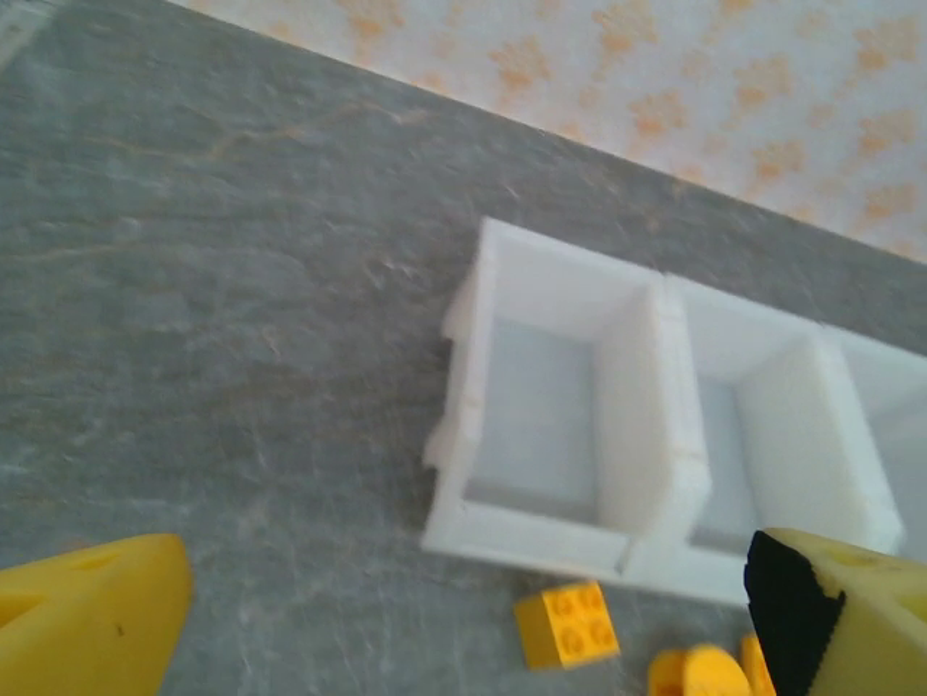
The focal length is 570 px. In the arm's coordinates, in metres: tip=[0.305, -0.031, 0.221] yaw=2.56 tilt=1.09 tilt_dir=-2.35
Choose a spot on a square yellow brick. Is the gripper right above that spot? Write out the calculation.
Square yellow brick: at (565, 622)
Where the gripper would land: (309, 672)
Offset right in the image ≈ 0.111 m
Offset up in the image ≈ 0.020 m
Image right, in the arm's axes = (cos(yaw), sin(yaw)) = (cos(2.56), sin(2.56)) = (-0.836, 0.549)
Image up, in the arm's axes = (-sin(yaw), cos(yaw)) = (-0.549, -0.836)
Move = offset right * image right + offset up * image up = 0.111 * (-0.836, 0.549) + 0.020 * (-0.549, -0.836) = (-0.104, 0.044) m
New position = tip + move = (0.305, -0.031) + (-0.104, 0.044) = (0.201, 0.013) m
Length of the move = sqrt((-0.104)^2 + 0.044^2) = 0.113 m
Lined up (within 0.02 m)? 0.113 >= 0.02, so no
